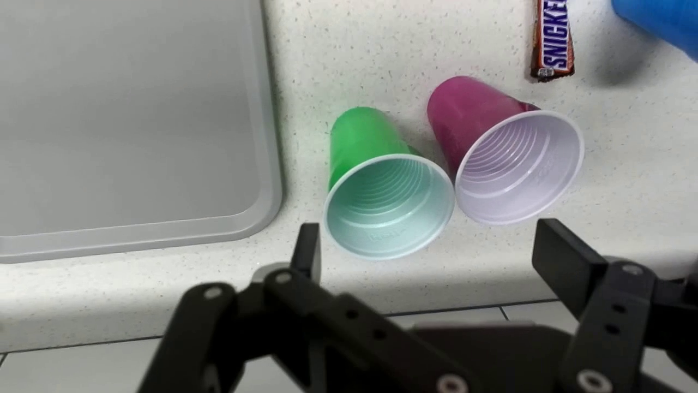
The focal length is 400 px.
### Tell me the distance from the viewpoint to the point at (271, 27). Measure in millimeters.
305mm

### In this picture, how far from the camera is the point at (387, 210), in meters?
0.33m

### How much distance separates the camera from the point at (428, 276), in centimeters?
50cm

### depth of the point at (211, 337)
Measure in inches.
4in

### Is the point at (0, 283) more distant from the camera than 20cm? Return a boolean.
True

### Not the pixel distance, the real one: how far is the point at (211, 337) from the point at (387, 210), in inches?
10in

